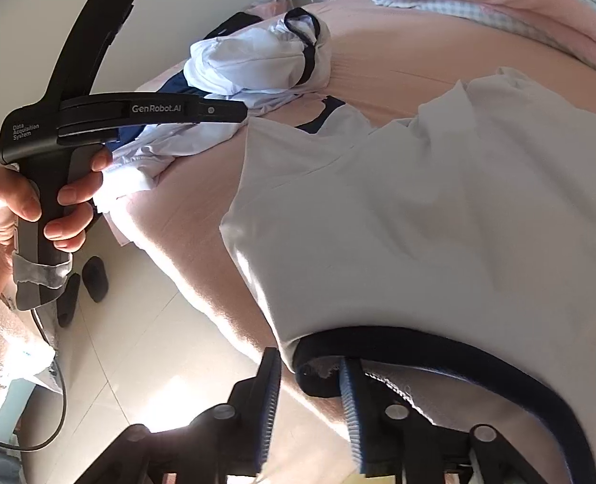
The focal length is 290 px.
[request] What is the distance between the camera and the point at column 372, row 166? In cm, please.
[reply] I'd say 18cm.
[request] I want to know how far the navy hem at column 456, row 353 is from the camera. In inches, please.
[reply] Somewhere near 4in.
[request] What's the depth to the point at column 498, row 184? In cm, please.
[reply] Close to 14cm.
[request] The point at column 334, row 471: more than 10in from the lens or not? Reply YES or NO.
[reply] YES.
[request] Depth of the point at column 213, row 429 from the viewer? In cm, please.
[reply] Roughly 6cm from the viewpoint.
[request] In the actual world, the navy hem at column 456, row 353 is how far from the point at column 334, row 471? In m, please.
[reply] ~0.51m
